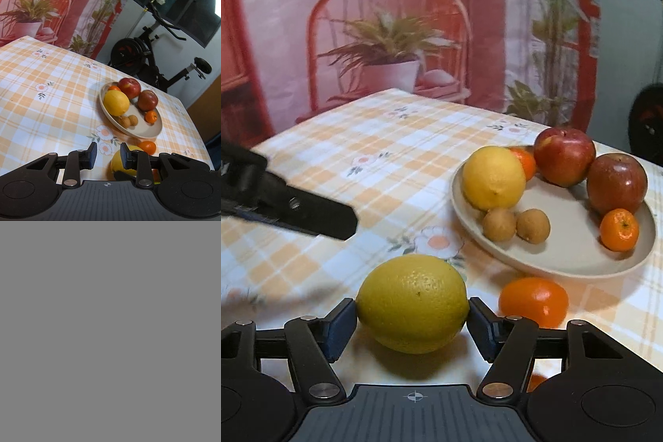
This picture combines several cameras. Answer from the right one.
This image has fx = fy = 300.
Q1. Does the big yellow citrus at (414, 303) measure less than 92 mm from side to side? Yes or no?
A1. Yes

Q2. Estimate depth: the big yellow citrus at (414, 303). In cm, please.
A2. It's 12.0 cm away.

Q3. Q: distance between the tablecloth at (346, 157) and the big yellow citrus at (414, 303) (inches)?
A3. It comes to 11.7 in.

